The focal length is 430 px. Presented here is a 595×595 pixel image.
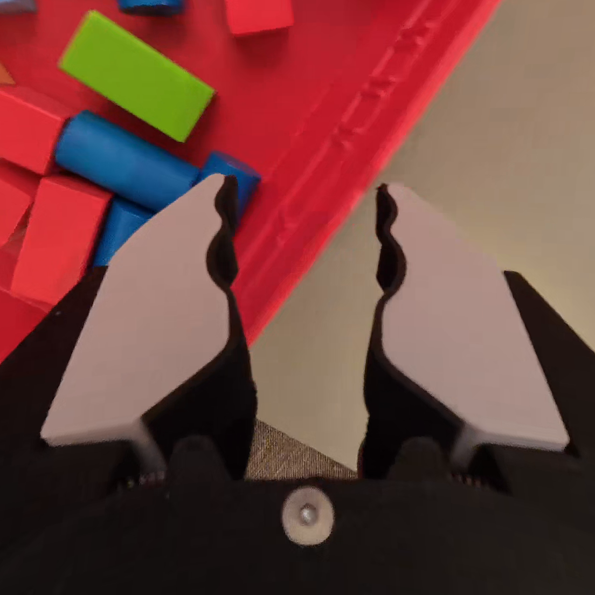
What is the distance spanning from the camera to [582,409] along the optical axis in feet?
0.227

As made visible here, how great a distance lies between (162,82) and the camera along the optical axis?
0.181m

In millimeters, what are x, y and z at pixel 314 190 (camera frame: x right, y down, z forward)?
(7, -45, 168)

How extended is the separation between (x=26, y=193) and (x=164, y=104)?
0.256 feet

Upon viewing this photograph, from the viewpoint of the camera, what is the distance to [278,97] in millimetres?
216

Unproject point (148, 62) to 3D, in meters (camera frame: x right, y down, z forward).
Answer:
(-0.066, -0.106, 0.177)

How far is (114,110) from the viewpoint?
0.212m

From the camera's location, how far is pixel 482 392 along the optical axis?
7.1 cm

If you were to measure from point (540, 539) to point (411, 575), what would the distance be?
1.5cm

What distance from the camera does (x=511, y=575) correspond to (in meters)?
0.051

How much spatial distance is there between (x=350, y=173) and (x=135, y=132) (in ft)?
0.432

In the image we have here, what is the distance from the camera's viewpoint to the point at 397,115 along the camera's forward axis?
0.448 feet

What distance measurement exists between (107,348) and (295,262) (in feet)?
0.288

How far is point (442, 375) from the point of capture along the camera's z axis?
7.3 cm

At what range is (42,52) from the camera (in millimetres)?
196

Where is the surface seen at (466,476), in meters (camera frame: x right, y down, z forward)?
(0.026, 0.025, 0.071)
